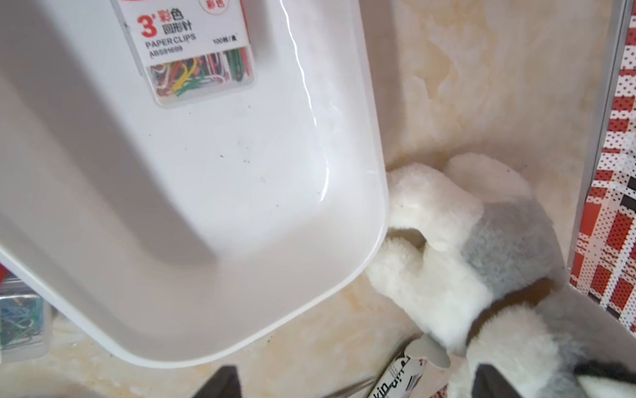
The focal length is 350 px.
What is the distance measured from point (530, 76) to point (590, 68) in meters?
0.087

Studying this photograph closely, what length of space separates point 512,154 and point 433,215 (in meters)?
0.150

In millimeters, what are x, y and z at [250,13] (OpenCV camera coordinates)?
(-35, -93, 189)

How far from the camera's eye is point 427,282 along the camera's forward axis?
274 millimetres

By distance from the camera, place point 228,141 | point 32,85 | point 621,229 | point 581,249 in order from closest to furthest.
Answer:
point 32,85, point 228,141, point 621,229, point 581,249

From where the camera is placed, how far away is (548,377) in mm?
181

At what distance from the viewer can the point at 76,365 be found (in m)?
0.273

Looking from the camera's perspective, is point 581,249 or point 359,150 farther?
point 581,249

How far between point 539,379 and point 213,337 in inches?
7.46

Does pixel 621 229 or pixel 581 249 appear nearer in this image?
pixel 621 229

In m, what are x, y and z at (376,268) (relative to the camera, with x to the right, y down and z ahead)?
(0.055, 0.058, 0.318)

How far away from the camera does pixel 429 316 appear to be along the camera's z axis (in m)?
0.271

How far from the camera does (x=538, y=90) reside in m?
0.309

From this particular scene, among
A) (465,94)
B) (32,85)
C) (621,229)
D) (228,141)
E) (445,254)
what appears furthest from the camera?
(621,229)

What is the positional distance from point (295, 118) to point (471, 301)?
0.167 m

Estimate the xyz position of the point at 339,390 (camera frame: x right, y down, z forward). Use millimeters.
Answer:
(29, 221, 445)

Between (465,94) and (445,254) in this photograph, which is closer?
(445,254)

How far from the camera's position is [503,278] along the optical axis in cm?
22.7

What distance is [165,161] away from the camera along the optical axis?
214mm

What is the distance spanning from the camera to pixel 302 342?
36.5 centimetres

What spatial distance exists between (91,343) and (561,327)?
30.8cm

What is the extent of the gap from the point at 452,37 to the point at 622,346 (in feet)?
0.687

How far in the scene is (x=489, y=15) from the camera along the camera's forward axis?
0.816ft
